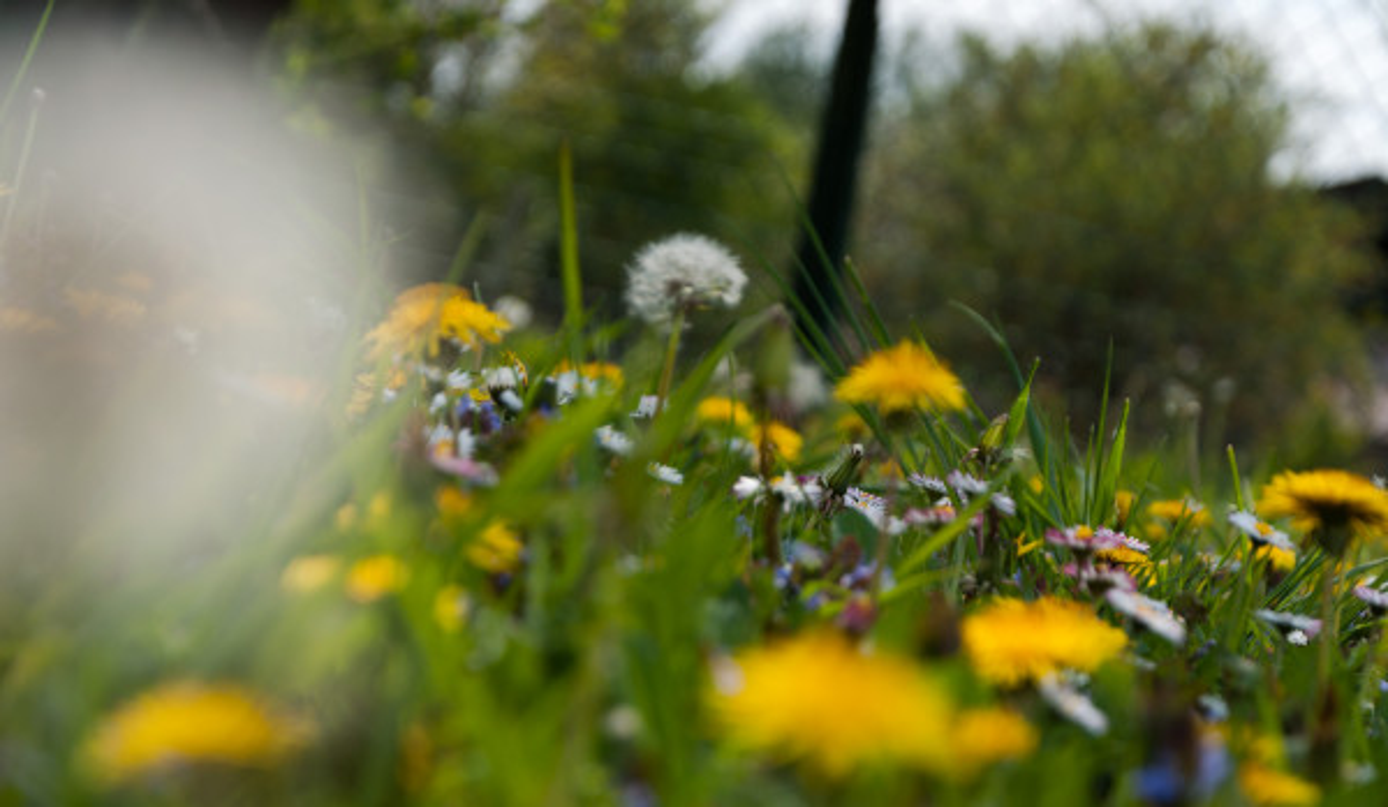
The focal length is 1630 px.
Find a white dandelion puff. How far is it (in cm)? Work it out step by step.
Location: (683, 278)
Endpoints: (628, 287), (739, 267)
Apparent size = √((739 − 628)² + (287 − 267)²) = 113 px
True size ≈ 3.9 cm
Distance from the camera = focal length × true size / apparent size = 1630 × 3.9 / 113 = 56.3 cm
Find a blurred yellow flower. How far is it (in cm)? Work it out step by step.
Location: (831, 706)
Endpoints: (713, 685), (949, 727)
Apparent size = √((949 − 713)² + (727 − 685)²) = 240 px
True size ≈ 4.5 cm
Distance from the camera = focal length × true size / apparent size = 1630 × 4.5 / 240 = 30.6 cm
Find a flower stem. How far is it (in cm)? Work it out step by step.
Location: (669, 359)
Endpoints: (658, 410), (681, 306)
Apparent size = √((681 − 658)² + (410 − 306)²) = 107 px
True size ≈ 3.2 cm
Distance from the camera = focal length × true size / apparent size = 1630 × 3.2 / 107 = 48.7 cm
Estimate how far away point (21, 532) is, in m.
0.389
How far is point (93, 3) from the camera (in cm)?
76.5
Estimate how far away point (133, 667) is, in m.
0.345
